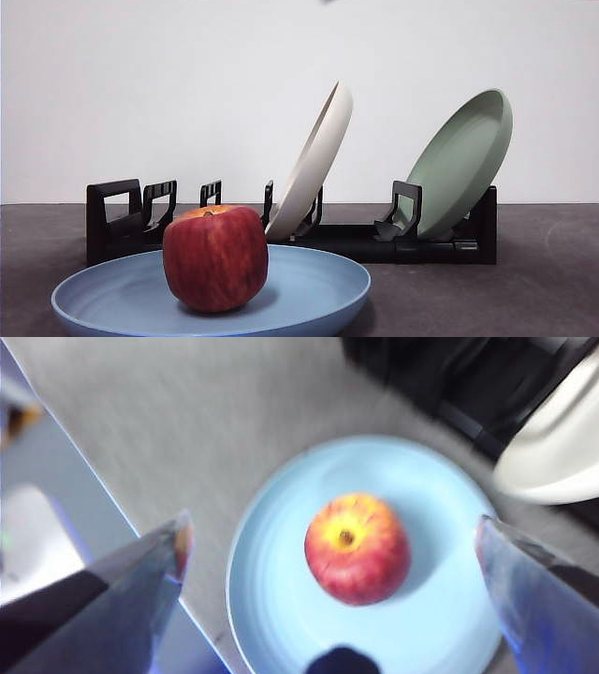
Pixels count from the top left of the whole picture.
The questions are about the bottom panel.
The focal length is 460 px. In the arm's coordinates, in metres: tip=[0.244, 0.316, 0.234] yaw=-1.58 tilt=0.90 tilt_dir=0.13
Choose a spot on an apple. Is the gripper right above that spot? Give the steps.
Apple: at (356, 548)
Going straight down, the gripper lands at: (382, 631)
Gap right in the image ≈ -0.009 m
Gap up in the image ≈ 0.039 m
Image right, in the arm's axes = (cos(yaw), sin(yaw)) = (cos(-1.58), sin(-1.58)) = (-0.009, -1.000)
Image up, in the arm's axes = (-sin(yaw), cos(yaw)) = (1.000, -0.009)
Move = gap right * image right + gap up * image up = -0.009 * (-0.009, -1.000) + 0.039 * (1.000, -0.009) = (0.039, 0.009) m
New position = tip + move = (0.244, 0.316) + (0.039, 0.009) = (0.283, 0.325) m
Distance to move = sqrt(0.039^2 + 0.009^2) = 0.040 m
Lined up (within 0.02 m)? 0.040 >= 0.02, so no
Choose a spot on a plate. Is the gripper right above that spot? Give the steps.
Plate: at (442, 625)
Going straight down, the gripper lands at: (382, 631)
Gap right in the image ≈ 0.042 m
Gap up in the image ≈ 0.003 m
Image right, in the arm's axes = (cos(yaw), sin(yaw)) = (cos(-1.58), sin(-1.58)) = (-0.009, -1.000)
Image up, in the arm's axes = (-sin(yaw), cos(yaw)) = (1.000, -0.009)
Move = gap right * image right + gap up * image up = 0.042 * (-0.009, -1.000) + 0.003 * (1.000, -0.009) = (0.003, -0.042) m
New position = tip + move = (0.244, 0.316) + (0.003, -0.042) = (0.247, 0.274) m
Distance to move = sqrt(0.003^2 + (-0.042)^2) = 0.042 m
Lined up (within 0.02 m)? 0.042 >= 0.02, so no
